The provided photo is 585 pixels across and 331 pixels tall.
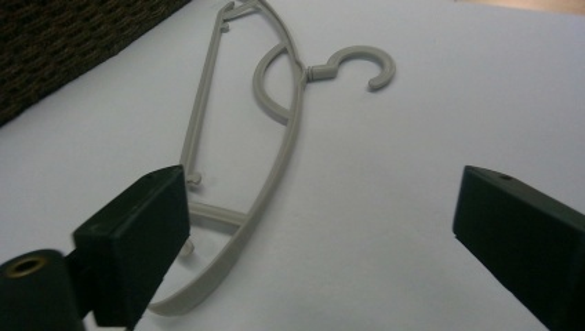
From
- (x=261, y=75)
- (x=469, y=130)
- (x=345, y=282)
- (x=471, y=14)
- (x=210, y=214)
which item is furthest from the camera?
(x=471, y=14)

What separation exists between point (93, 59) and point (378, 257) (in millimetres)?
372

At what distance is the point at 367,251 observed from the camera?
18.8 centimetres

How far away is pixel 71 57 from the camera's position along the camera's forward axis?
327mm

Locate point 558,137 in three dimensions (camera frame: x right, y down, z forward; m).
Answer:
(0.199, -0.021, 0.223)

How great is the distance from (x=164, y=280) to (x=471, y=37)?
13.92 inches

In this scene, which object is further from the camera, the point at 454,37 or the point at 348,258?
the point at 454,37

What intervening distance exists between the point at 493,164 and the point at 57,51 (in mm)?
424

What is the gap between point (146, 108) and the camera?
0.970 ft

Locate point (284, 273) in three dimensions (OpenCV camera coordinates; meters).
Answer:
(-0.004, 0.067, 0.186)

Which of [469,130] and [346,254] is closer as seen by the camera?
[346,254]

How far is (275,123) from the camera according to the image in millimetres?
263

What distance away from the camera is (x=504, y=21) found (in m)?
0.316

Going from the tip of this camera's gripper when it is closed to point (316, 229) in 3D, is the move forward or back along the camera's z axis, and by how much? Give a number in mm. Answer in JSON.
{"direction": "forward", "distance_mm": 88}

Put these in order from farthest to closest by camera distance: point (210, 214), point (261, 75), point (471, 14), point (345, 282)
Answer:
point (471, 14)
point (261, 75)
point (210, 214)
point (345, 282)

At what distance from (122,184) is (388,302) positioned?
0.705 ft

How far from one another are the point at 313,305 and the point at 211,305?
0.201ft

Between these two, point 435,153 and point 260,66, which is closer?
point 435,153

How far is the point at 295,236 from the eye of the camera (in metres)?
0.200

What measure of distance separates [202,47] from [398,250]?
0.997 ft

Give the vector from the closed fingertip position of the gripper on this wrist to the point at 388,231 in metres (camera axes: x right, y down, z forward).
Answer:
(0.054, 0.036, 0.083)

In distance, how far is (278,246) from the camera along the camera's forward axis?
19.7cm

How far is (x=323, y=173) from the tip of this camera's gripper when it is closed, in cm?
11.5

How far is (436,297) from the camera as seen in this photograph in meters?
0.169

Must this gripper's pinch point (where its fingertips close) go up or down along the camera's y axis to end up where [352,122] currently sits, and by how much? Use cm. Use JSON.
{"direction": "up", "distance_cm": 4.3}

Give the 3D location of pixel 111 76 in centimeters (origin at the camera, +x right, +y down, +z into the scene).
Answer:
(-20.4, -10.0, 33.6)

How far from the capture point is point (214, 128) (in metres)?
0.268
